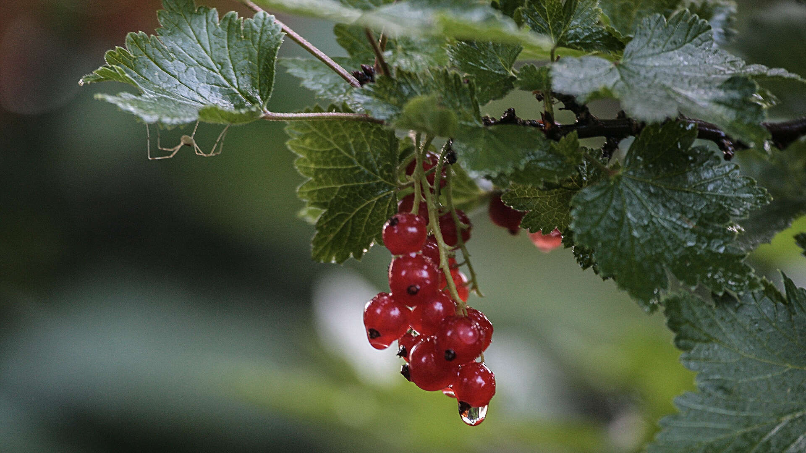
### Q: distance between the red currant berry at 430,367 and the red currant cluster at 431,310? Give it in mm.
It comes to 12 mm.

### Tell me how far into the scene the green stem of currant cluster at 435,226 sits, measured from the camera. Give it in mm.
That's 169 mm.

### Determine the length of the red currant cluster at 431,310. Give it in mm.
Around 53 mm, longest side.

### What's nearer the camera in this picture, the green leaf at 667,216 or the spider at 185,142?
It looks like the green leaf is nearer.

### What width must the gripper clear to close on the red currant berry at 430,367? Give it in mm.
Maybe 10 mm.

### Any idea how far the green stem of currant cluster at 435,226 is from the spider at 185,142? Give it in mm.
Around 61 mm.

